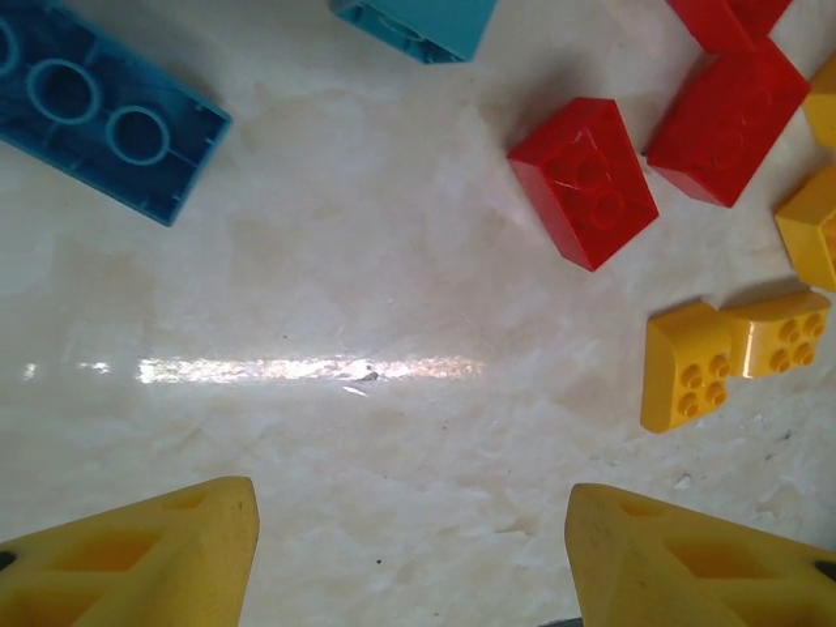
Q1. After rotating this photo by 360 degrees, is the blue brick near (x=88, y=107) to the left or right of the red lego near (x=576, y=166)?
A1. left

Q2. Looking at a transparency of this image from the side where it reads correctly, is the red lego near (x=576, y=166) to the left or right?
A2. right

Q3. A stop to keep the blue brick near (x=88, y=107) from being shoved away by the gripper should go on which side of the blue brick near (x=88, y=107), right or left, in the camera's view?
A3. left

